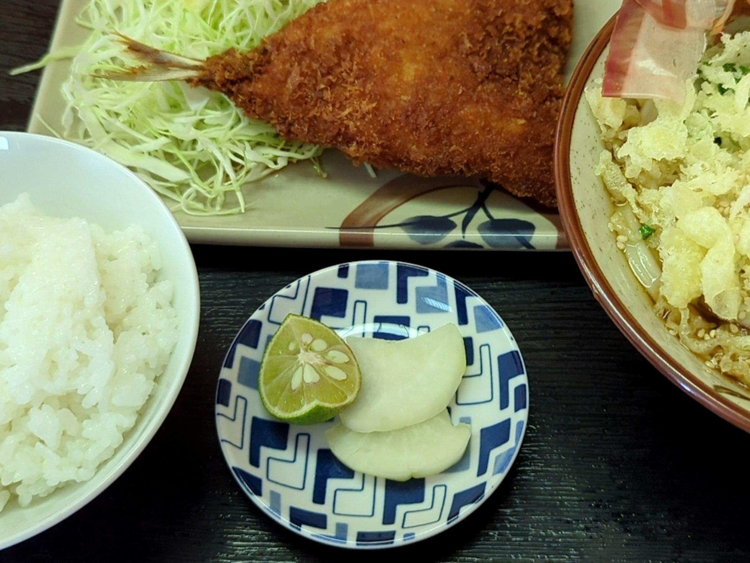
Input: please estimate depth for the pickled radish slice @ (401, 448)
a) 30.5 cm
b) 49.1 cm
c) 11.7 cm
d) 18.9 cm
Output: a
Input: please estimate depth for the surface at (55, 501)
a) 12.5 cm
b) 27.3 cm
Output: b
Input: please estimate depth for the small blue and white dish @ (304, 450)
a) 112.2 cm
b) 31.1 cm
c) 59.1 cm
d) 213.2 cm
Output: b
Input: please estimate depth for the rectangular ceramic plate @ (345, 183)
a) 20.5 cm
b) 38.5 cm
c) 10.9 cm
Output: b
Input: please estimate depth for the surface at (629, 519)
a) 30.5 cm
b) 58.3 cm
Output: a
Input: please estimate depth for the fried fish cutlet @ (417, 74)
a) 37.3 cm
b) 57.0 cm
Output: a
